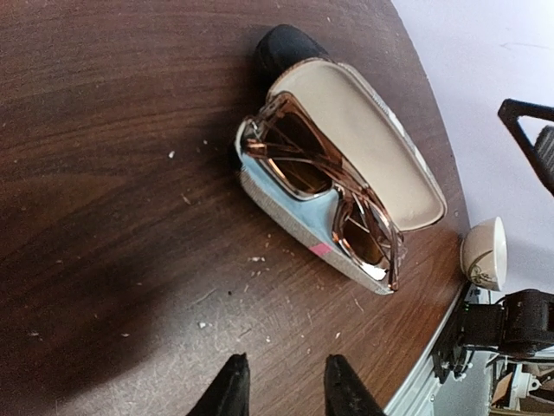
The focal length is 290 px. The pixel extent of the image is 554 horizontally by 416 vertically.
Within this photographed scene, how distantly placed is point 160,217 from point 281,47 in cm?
12.4

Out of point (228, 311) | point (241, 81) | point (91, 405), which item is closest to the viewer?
point (91, 405)

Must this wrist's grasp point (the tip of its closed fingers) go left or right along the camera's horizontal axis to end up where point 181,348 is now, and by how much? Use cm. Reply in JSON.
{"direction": "left", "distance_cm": 5.4}

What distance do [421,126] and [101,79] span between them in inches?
14.47

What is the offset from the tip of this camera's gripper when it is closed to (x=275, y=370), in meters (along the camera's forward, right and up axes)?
(0.073, -0.007, -0.043)

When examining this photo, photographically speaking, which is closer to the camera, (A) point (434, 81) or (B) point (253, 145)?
(B) point (253, 145)

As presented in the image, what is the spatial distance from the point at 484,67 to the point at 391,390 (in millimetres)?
516

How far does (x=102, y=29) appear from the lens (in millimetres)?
118

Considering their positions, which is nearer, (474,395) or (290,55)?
(290,55)

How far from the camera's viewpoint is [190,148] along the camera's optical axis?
14.9cm

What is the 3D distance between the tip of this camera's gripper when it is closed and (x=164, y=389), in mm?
77

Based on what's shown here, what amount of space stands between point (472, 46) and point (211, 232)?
21.00 inches

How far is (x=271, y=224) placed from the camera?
178 millimetres

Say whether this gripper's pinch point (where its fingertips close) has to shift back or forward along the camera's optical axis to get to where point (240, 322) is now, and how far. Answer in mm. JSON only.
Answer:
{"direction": "forward", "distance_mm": 63}

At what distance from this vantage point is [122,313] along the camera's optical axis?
0.384 feet

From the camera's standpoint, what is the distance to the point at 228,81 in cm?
16.9

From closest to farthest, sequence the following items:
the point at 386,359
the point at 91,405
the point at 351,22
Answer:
the point at 91,405 < the point at 386,359 < the point at 351,22

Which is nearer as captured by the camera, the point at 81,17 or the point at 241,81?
the point at 81,17

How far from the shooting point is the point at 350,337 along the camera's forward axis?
0.695ft

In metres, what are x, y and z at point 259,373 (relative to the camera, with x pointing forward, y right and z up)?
(0.158, -0.015, -0.094)

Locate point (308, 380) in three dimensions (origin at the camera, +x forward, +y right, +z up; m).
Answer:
(0.181, 0.016, -0.114)

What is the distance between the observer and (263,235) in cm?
17.3

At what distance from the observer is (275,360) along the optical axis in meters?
0.167

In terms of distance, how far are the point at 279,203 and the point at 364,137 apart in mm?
75

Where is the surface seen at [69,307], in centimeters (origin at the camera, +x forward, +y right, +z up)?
(10.1, -9.6, -4.0)

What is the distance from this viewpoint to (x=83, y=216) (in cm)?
11.1

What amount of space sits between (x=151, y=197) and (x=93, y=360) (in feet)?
0.279
